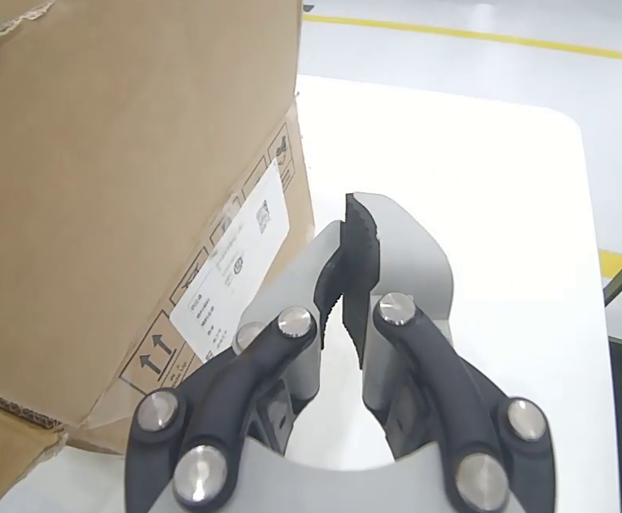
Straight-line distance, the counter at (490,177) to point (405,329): 40.3 cm.
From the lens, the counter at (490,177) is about 41.9 cm away.
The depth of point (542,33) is 199.0 cm.
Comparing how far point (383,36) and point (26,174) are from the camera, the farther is point (383,36).
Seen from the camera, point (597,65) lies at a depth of 174.1 cm.
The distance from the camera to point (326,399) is 30.3 cm.
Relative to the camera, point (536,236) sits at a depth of 36.4 cm.
